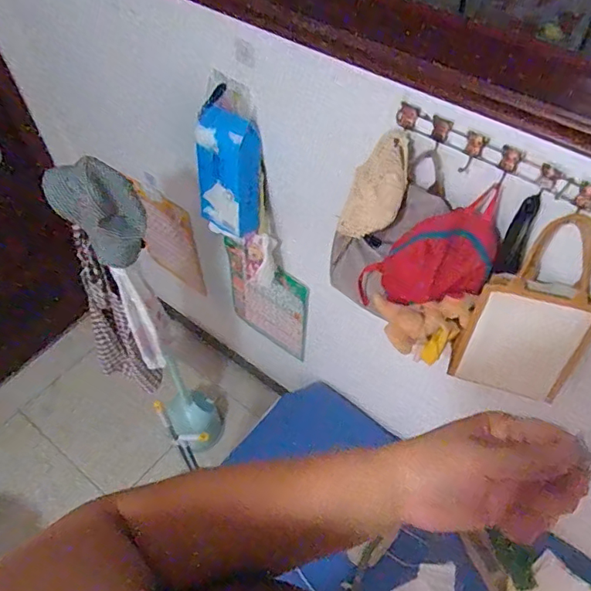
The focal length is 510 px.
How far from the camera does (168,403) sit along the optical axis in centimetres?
236.2

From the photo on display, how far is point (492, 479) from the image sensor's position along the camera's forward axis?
31.9 cm

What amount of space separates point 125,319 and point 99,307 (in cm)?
15.0

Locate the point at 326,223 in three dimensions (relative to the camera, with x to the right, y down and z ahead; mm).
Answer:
(109, -254, 1842)

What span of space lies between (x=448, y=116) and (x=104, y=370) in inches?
63.49

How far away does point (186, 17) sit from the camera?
5.634ft

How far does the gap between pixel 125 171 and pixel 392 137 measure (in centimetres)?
116.1

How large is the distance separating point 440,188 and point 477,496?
913 millimetres

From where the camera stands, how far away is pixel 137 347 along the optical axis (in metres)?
1.718

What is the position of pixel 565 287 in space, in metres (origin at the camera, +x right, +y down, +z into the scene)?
(0.569, -0.014, 1.089)

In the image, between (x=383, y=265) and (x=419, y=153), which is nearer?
(x=419, y=153)

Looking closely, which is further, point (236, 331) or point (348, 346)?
point (236, 331)

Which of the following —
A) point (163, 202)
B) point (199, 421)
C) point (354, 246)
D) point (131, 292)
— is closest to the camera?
point (354, 246)

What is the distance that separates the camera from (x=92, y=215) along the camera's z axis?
135.5 cm

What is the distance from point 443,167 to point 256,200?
0.657 metres

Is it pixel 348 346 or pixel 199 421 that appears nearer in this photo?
pixel 348 346

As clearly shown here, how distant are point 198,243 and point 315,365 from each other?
2.412ft

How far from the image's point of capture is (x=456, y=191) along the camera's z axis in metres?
1.109

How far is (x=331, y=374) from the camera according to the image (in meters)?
2.135

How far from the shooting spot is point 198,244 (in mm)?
2237

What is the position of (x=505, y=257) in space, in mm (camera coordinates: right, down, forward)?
(447, -79, 1102)

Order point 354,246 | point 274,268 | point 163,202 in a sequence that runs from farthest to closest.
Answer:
1. point 163,202
2. point 274,268
3. point 354,246

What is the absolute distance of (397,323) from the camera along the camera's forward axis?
1228 mm
